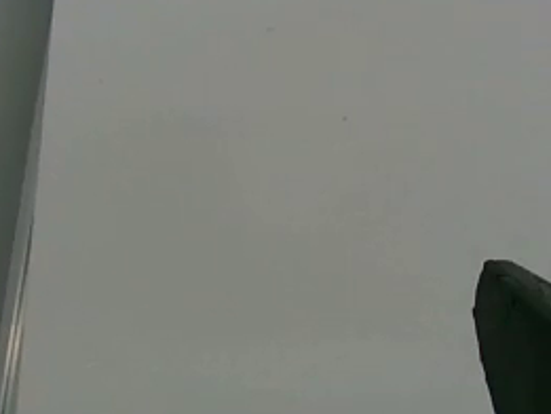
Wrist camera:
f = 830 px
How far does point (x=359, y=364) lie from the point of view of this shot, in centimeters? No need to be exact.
32 cm
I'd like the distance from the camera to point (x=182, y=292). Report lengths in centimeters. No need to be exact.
35 cm
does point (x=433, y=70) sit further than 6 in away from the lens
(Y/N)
Y
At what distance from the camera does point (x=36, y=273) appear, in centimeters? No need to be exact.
39 cm
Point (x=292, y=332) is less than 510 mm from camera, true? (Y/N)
Y
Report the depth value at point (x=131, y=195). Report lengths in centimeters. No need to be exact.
38 cm
